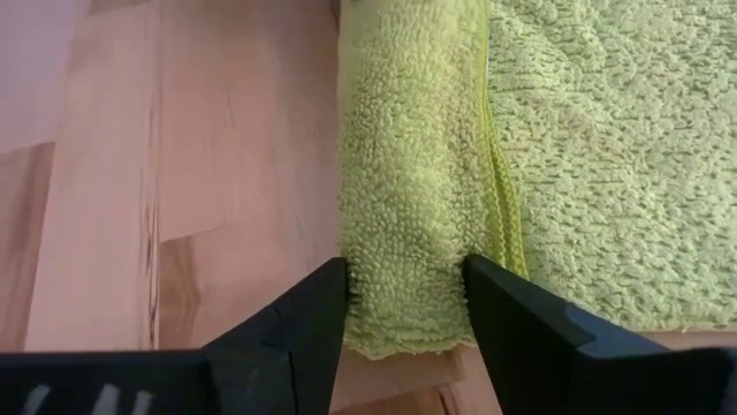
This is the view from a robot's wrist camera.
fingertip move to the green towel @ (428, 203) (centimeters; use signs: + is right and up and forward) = [1, 2, 0]
